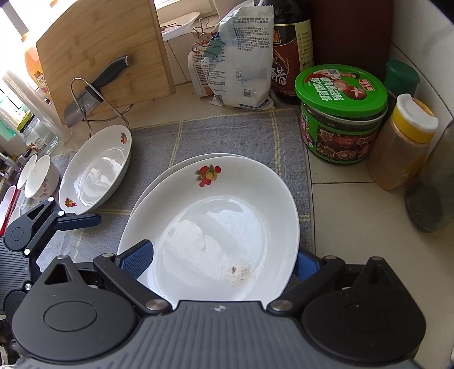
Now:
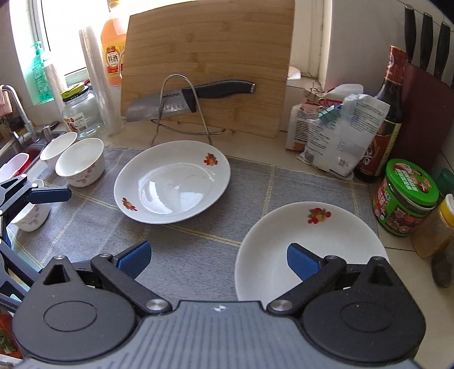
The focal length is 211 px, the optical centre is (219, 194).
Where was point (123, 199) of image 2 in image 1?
[66, 199]
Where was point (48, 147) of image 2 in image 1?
[22, 175]
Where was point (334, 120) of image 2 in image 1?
[221, 50]
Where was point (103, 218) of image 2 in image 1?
hidden
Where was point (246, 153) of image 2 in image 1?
[161, 117]
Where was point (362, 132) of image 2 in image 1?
[253, 51]
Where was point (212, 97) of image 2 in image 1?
[106, 83]
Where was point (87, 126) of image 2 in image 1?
[46, 143]
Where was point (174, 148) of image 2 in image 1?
[98, 138]
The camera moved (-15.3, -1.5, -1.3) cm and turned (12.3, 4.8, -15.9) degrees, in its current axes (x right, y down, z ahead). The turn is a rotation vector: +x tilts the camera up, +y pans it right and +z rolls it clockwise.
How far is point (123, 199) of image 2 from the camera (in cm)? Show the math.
In image 1: (66, 199)
Lens distortion: too large to triangulate
Depth ≈ 28.7 cm
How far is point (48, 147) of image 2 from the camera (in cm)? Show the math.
In image 1: (22, 175)
Lens distortion: too large to triangulate
Depth ≈ 38.8 cm
